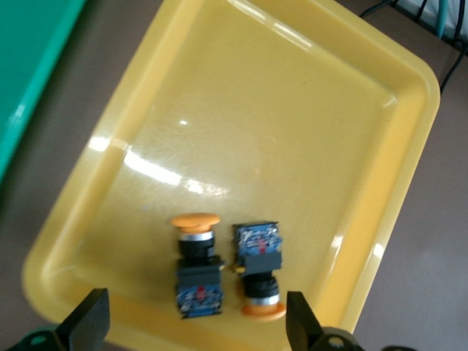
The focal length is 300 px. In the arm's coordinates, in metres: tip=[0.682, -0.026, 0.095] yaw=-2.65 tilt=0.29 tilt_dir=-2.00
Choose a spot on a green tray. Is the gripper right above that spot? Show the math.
Green tray: pixel (18, 37)
Where the gripper would land: (184, 271)
Gap right in the picture: about -0.125 m
Gap up in the picture: about 0.185 m
Picture right, in the arm's axes = (cos(yaw), sin(yaw)) = (cos(-2.65), sin(-2.65)) = (-0.882, -0.472)
Picture up, in the arm's axes = (-sin(yaw), cos(yaw)) = (0.472, -0.882)
Move = gap right * picture right + gap up * picture up = -0.125 * (-0.882, -0.472) + 0.185 * (0.472, -0.882) = (0.198, -0.104) m
Target = tip + move = (0.682, -0.026) + (0.198, -0.104) = (0.880, -0.130) m
Distance to move = sqrt(0.198^2 + (-0.104)^2) = 0.224 m
Lined up (within 0.02 m)? 0.224 >= 0.02, so no
